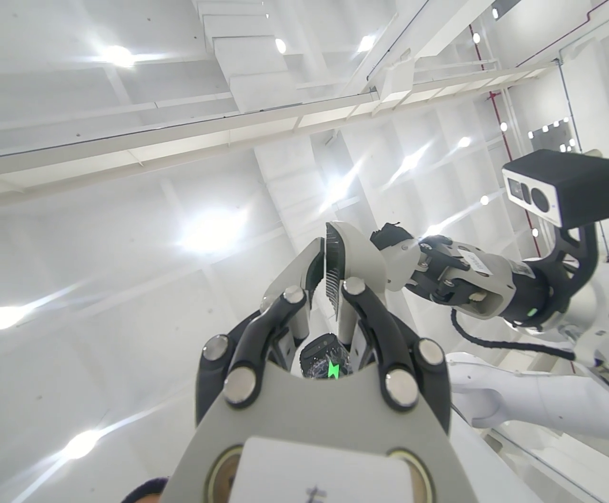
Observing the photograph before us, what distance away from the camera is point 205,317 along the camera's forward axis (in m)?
2.18

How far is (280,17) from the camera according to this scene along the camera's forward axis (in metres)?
2.62

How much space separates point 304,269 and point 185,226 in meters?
2.48

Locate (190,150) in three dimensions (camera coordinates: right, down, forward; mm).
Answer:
(-1252, -802, 1992)

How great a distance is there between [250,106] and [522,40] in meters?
5.70

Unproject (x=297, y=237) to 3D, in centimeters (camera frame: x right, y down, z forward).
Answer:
(-28.7, 2.2, 238.0)

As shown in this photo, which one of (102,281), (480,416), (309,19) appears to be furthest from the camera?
(309,19)

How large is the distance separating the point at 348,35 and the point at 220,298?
3.89 m

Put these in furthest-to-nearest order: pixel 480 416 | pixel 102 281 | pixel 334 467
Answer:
pixel 102 281 > pixel 480 416 > pixel 334 467

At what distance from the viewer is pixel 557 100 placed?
165.61 inches

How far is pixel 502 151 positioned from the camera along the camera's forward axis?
433.1 centimetres

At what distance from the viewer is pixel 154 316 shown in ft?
6.70

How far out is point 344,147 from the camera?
288.5 cm

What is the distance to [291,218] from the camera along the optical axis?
7.682ft

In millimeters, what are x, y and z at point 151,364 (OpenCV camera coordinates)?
(-1627, 1217, 2008)

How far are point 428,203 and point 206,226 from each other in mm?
3239

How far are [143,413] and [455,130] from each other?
5571 millimetres

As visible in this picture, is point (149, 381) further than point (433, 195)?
No

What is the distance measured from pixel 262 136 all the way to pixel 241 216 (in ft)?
2.92

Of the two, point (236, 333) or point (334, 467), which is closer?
point (334, 467)

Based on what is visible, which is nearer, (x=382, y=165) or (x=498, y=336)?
(x=382, y=165)

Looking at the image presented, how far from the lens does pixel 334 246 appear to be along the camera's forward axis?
0.399 feet

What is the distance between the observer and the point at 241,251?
238.0 cm
